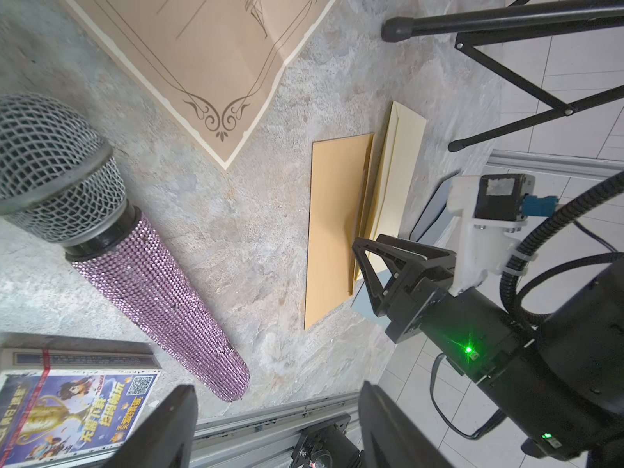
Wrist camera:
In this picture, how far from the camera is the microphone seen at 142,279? about 12.4 cm
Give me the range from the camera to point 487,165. about 82.8 cm
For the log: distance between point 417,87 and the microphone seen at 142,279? about 38.0 cm
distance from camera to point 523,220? about 22.7 cm
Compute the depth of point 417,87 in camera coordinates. about 36.4 cm
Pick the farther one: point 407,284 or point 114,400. point 407,284
